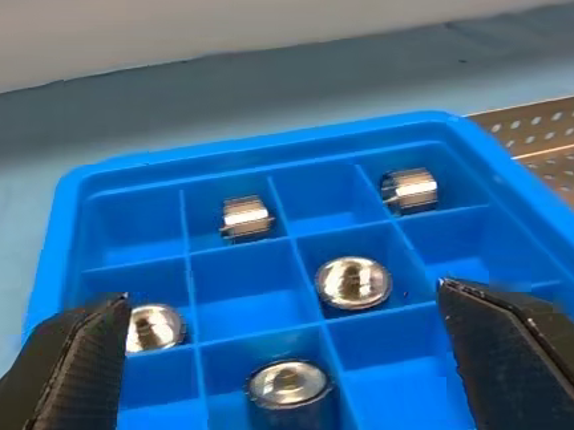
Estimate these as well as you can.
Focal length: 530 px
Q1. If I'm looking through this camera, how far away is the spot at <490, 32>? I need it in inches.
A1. about 22 in

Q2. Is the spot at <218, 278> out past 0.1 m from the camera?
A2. yes

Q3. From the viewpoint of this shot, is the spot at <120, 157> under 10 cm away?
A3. no

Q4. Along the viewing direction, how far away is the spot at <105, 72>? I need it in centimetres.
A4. about 51 cm

